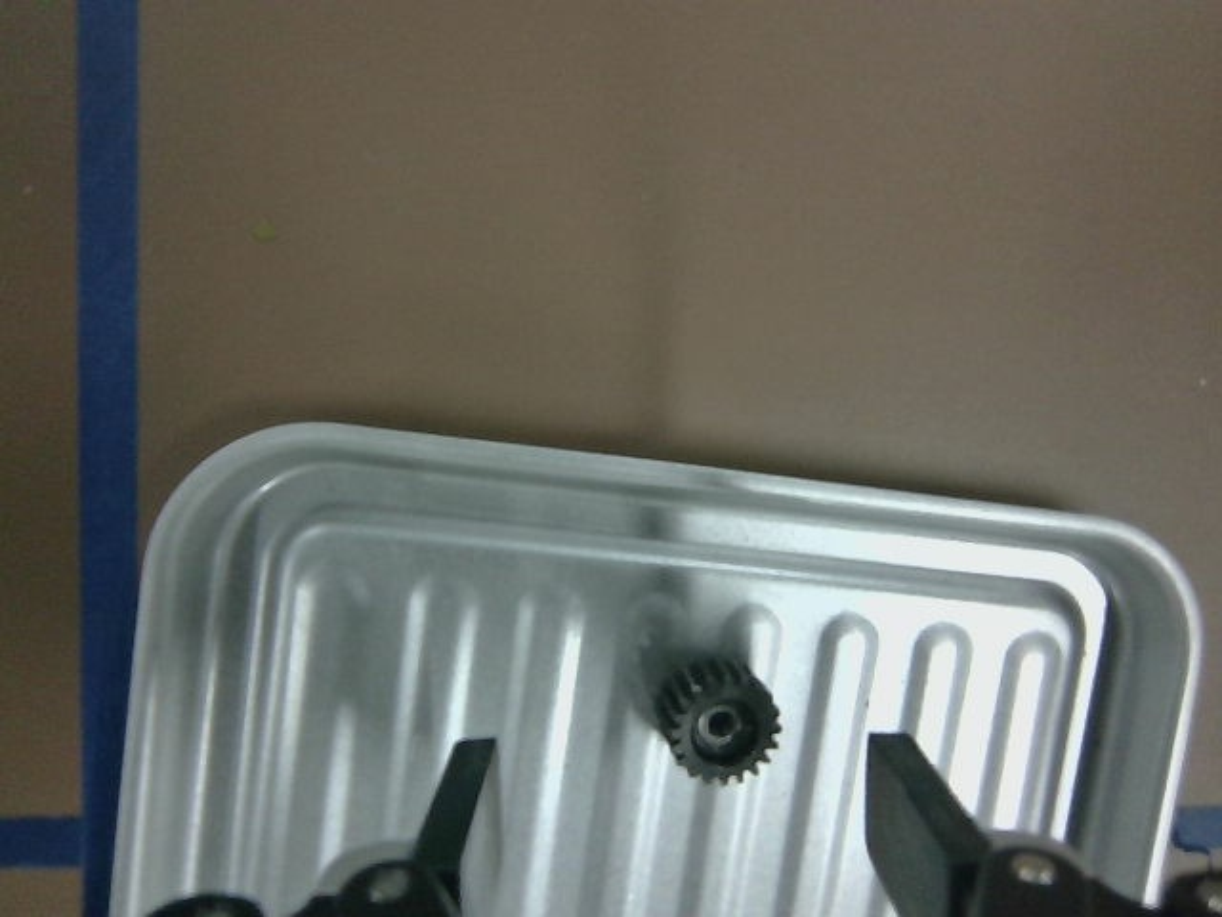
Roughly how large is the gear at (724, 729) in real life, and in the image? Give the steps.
Physical span ≈ 2.2 cm
Endpoints: (691, 663), (746, 772)
Span in the image = √((746 - 691)² + (772 - 663)²) = 122 px
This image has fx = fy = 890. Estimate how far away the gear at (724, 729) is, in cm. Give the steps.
Depth = focal length × physical span / span in the image = 890 × 2.2 / 122 = 16.0 cm
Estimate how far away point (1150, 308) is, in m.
0.18
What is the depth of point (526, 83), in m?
0.16
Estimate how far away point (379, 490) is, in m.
0.16
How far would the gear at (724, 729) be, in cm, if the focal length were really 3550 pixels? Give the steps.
Depth = focal length × physical span / span in the image = 3550 × 2.2 / 122 = 64.0 cm
